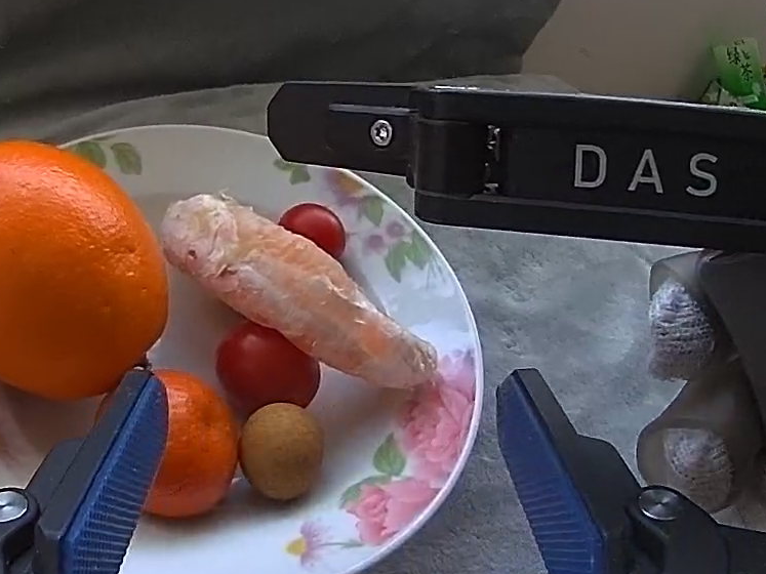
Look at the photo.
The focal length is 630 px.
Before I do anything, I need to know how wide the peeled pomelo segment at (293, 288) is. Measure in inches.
1.1 inches.
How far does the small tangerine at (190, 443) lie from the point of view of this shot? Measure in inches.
5.9 inches.
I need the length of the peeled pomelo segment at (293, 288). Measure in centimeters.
10.1 centimeters.
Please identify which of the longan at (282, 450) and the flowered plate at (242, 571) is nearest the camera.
The flowered plate.
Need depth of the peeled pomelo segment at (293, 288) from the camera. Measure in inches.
7.0 inches.
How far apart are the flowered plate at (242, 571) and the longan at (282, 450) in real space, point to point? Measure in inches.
1.4 inches.
